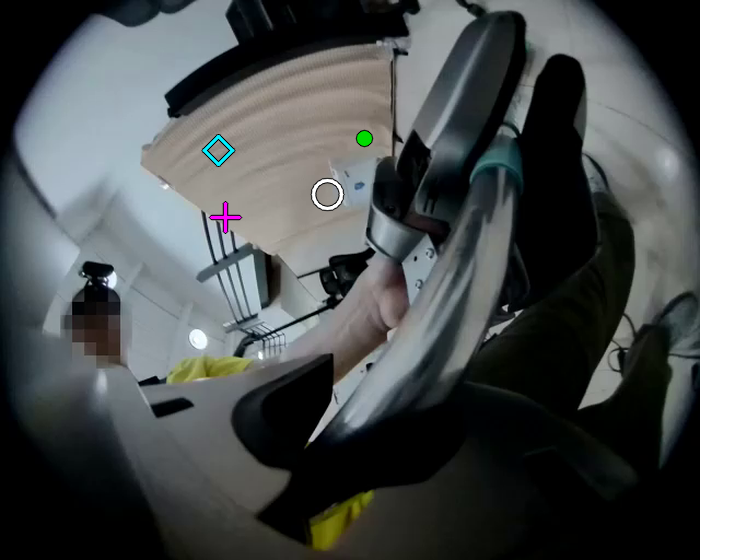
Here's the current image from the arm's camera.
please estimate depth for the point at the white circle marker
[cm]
139.7cm.

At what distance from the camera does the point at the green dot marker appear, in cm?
98.1cm.

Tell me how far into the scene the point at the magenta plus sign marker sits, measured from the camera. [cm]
118.7cm.

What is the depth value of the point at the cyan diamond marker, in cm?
69.8cm.

